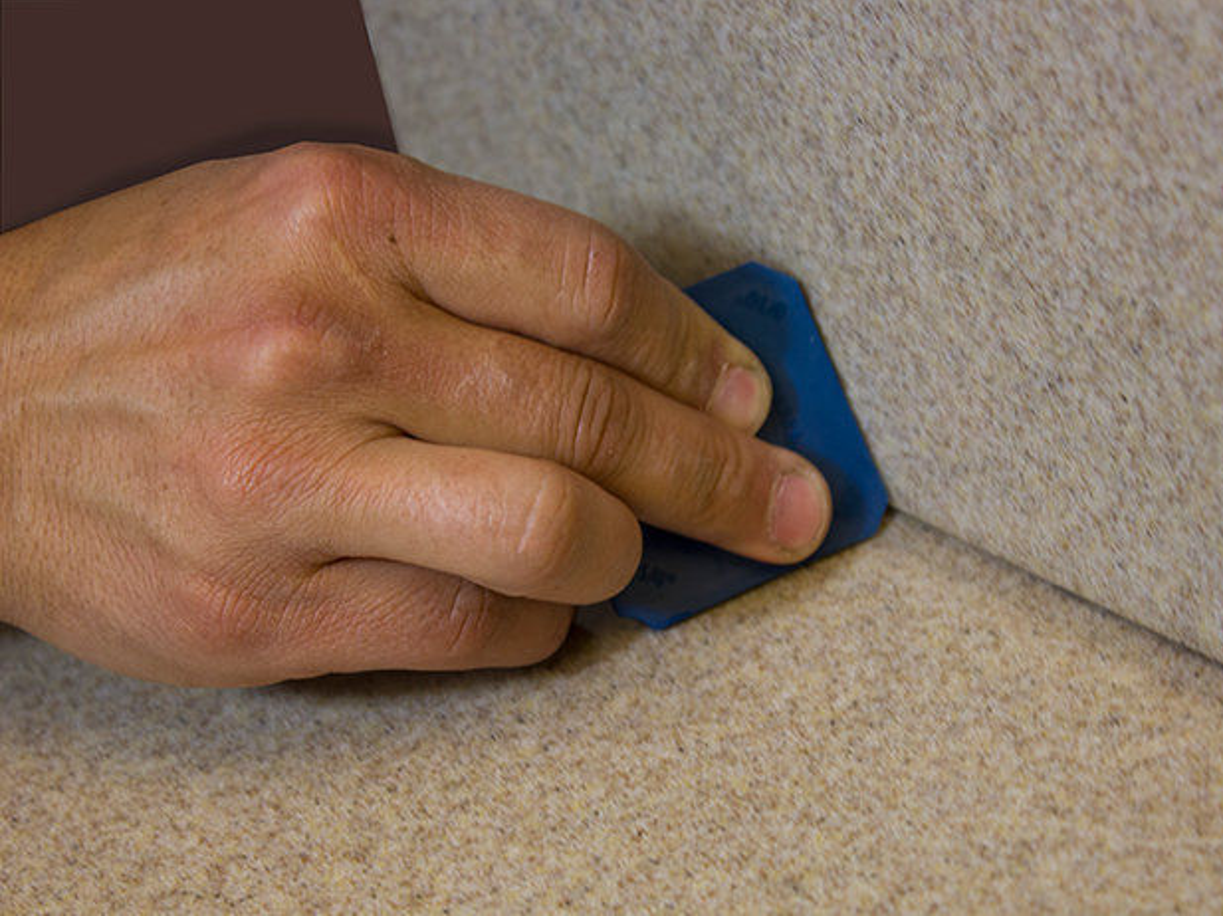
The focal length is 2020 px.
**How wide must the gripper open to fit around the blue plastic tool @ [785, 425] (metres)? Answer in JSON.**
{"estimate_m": 0.060}

